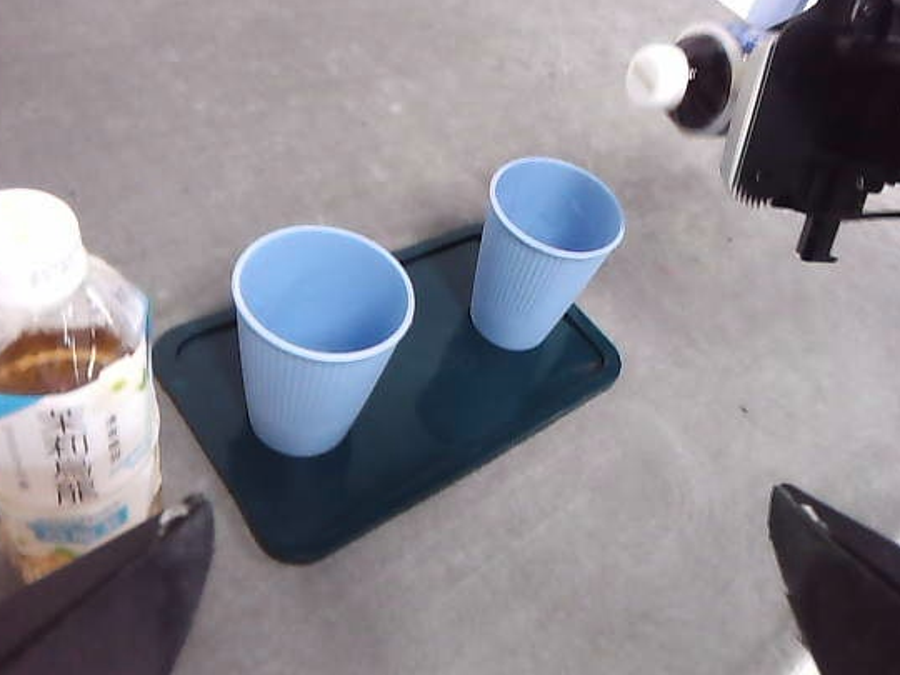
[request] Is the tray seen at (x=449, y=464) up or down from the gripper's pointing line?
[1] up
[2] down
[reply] [2] down
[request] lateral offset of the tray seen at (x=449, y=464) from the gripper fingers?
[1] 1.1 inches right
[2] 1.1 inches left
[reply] [2] 1.1 inches left
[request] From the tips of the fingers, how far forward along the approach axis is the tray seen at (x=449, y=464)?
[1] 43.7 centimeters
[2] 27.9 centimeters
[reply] [2] 27.9 centimeters
